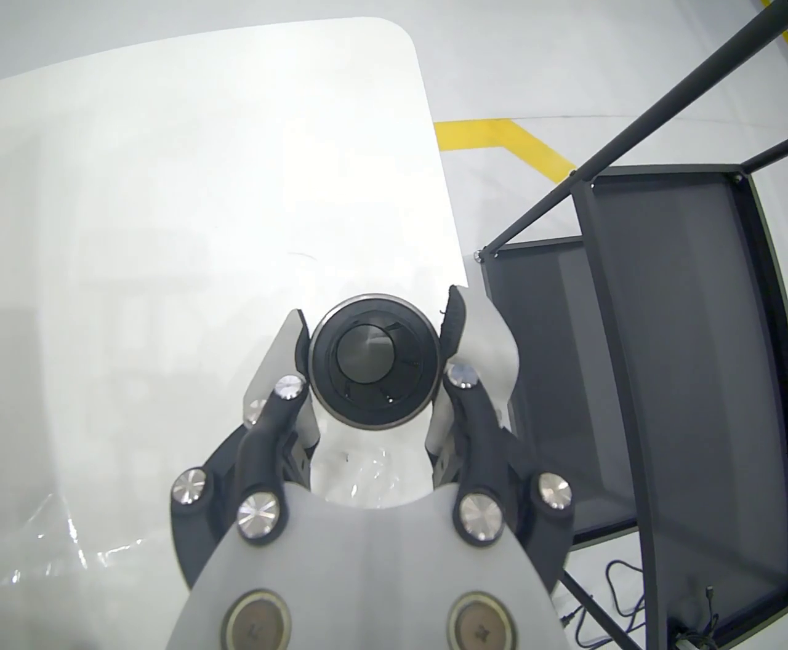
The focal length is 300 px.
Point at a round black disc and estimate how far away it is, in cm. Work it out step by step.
Position in the image: (373, 353)
Edge pixels: (373, 296), (373, 429)
Span in pixels = 429 - 296 = 133 px
Physical span ~ 4.6 cm
Distance from the camera = focal length * physical span / span in pixels = 300 * 4.6 / 133 = 10.4 cm
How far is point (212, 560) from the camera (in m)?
0.05
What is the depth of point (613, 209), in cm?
42.2
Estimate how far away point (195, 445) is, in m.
0.17
